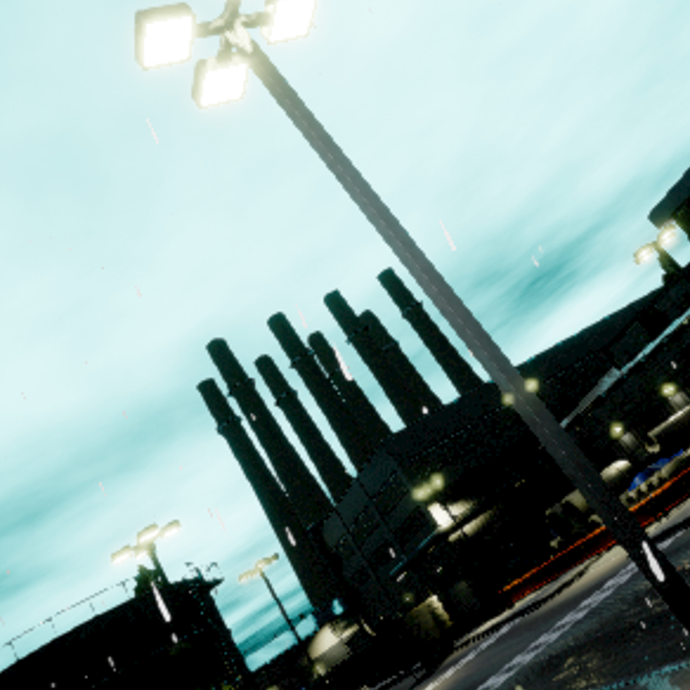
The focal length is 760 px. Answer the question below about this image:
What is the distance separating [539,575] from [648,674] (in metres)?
39.9

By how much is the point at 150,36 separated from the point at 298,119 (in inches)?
78.9

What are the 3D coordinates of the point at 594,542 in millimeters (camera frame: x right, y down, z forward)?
(14672, 11324, 46528)

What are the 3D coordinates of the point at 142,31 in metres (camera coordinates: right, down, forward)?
(-2.33, -3.63, 8.31)

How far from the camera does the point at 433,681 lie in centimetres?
4505

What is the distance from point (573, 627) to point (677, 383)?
24.6 m

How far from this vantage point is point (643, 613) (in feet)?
72.0

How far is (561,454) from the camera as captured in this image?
704 centimetres

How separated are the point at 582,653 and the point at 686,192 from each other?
61.4ft

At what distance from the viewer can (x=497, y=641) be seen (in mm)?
42002

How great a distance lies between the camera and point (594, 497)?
6.90 metres

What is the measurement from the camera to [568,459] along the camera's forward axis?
22.9ft

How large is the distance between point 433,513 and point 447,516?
1.24m

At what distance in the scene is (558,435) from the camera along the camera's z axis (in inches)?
279

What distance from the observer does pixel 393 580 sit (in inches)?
2632

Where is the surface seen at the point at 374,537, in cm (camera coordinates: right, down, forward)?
(257, 1682, 7012)

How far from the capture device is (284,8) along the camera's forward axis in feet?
30.4
